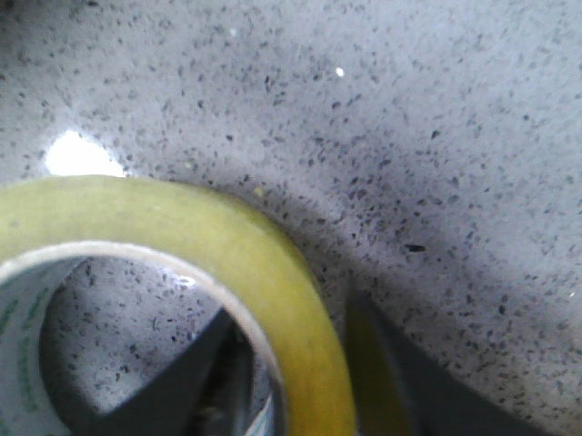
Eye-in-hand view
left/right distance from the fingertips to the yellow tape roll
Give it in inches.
The side offset from the fingertips to the yellow tape roll works out to 2.0 inches to the left.
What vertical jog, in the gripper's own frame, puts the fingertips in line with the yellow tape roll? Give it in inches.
Viewed through the wrist-mounted camera, the yellow tape roll is displaced vertically from the gripper's boresight by 1.4 inches up.
